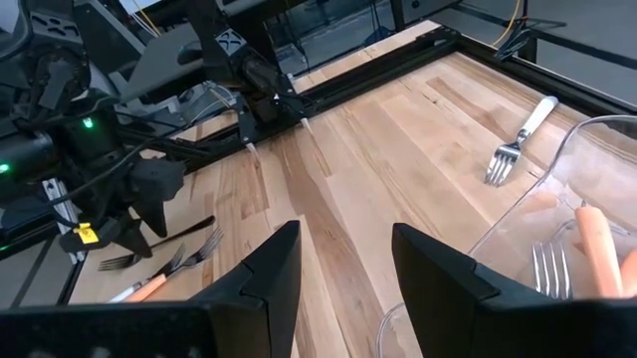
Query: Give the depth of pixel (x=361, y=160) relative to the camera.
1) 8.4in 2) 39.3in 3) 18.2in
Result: 3)
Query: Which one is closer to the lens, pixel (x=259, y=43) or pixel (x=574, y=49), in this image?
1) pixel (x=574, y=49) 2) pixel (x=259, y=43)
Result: 2)
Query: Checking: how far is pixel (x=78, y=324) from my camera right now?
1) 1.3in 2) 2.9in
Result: 1)
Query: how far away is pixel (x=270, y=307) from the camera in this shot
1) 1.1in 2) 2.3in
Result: 2)
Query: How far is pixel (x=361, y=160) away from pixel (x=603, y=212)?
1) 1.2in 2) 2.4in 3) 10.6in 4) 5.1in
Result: 3)
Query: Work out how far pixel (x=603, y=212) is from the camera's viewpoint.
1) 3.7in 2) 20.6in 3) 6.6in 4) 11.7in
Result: 4)
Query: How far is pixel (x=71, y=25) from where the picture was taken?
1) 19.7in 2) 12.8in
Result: 2)
